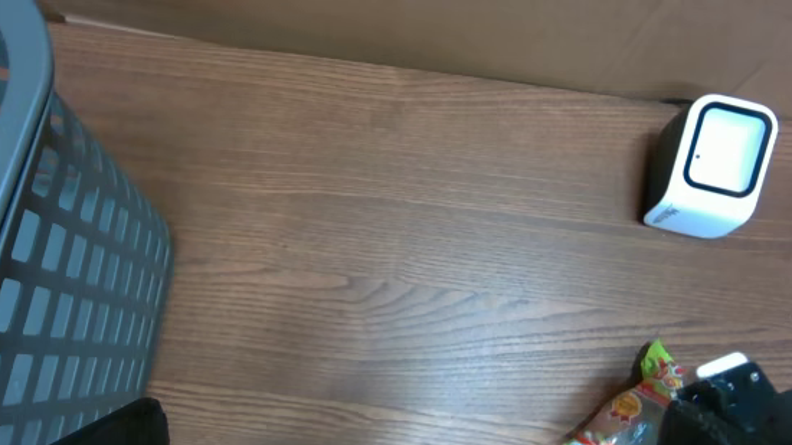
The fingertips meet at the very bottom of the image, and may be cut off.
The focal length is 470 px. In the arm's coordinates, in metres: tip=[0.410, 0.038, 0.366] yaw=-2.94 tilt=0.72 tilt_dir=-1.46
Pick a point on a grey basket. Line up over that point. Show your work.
Grey basket: at (56, 239)
Spot straight below the gripper: (376, 395)
Gap right in the image ≈ -0.194 m
Gap up in the image ≈ 0.090 m
Image right, in the arm's axes = (cos(yaw), sin(yaw)) = (cos(-2.94), sin(-2.94)) = (-0.980, -0.200)
Image up, in the arm's axes = (-sin(yaw), cos(yaw)) = (0.200, -0.980)
Move = gap right * image right + gap up * image up = -0.194 * (-0.980, -0.200) + 0.090 * (0.200, -0.980) = (0.208, -0.049) m
Goal = tip + move = (0.410, 0.038) + (0.208, -0.049) = (0.618, -0.011) m
Length of the move = sqrt(0.208^2 + (-0.049)^2) = 0.214 m
Lined up to begin with (within 0.02 m)? 0.214 >= 0.02, so no
